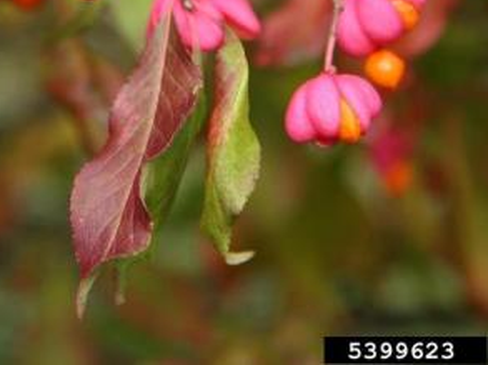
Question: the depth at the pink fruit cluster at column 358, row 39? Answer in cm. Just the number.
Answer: 30.6

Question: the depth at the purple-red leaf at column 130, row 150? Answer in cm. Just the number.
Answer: 29.0

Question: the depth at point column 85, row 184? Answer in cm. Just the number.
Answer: 29.0

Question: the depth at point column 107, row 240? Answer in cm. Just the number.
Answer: 28.4

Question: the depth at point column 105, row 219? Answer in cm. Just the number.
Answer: 28.5

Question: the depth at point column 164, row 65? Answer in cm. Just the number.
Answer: 29.6

